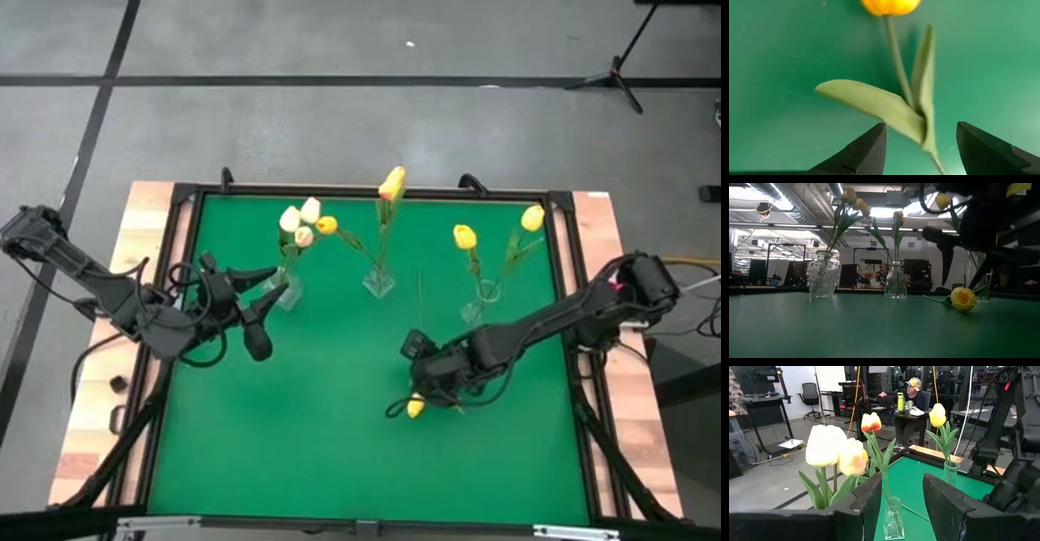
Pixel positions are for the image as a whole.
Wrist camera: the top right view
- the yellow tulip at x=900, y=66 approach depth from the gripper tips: 1 inch
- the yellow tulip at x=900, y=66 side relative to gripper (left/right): Left
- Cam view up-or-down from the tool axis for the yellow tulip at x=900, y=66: Up
